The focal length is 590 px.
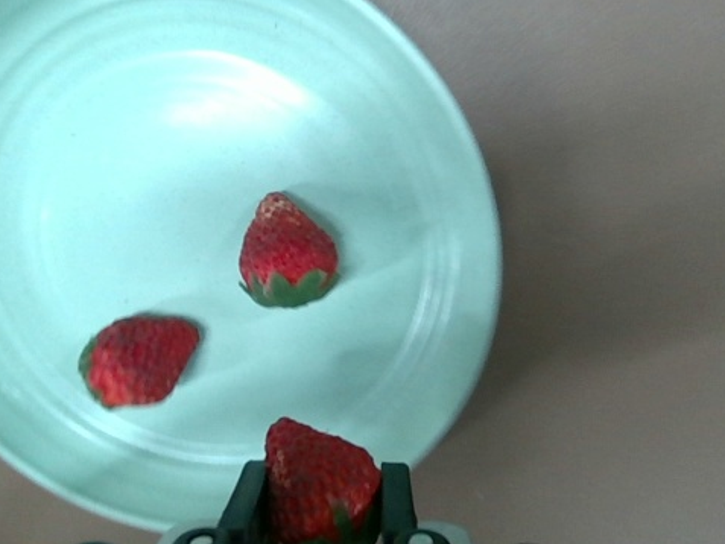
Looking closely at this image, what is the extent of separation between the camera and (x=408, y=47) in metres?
0.161

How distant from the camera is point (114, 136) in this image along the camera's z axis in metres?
0.193

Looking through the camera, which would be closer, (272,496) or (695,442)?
(272,496)

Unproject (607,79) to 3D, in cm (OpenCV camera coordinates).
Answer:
(7.6, -6.0, 18.2)

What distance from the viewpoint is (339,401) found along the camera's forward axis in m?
0.213

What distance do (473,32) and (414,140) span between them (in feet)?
0.127

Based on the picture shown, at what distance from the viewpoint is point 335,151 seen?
190mm

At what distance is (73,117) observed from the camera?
191 mm

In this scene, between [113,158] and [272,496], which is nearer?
[272,496]

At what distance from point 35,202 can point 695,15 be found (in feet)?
0.721

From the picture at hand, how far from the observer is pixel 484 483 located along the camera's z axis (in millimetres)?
227

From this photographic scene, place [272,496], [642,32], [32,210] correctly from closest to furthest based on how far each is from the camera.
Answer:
[272,496] → [642,32] → [32,210]

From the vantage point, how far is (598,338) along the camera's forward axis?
207 millimetres

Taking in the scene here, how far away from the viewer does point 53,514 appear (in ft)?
0.807

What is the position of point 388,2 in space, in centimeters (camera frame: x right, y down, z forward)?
(0.8, -8.3, 18.0)

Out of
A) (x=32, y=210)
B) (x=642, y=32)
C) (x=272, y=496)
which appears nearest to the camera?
(x=272, y=496)

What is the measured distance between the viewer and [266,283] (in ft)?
0.574

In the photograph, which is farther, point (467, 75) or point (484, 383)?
point (484, 383)

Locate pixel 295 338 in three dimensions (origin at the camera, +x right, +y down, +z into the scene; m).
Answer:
(-0.024, 0.023, 0.209)

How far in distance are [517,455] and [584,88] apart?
133mm

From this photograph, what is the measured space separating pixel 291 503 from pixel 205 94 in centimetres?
12.6

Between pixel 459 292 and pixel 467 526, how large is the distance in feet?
0.348

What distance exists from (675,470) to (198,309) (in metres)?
0.187
